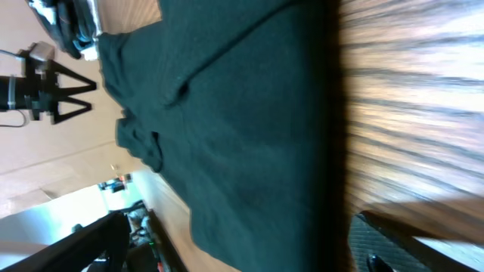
What distance is the black fabric at (225, 55) from the robot's fingertips in cm?
Estimated at 7.0 centimetres.
